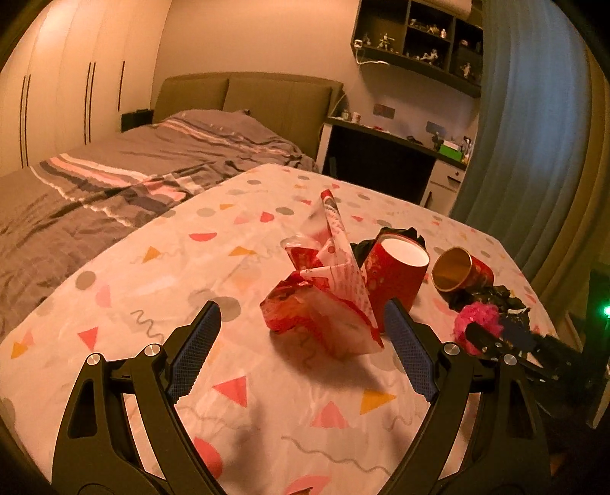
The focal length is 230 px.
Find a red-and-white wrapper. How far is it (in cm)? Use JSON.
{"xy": [323, 296], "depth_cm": 14.4}
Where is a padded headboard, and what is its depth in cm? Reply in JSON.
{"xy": [293, 105], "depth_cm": 148.6}
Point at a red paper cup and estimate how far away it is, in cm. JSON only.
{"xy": [456, 270], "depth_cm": 26.8}
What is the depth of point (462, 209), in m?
1.097
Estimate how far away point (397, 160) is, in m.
1.367
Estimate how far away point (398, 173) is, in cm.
139.8
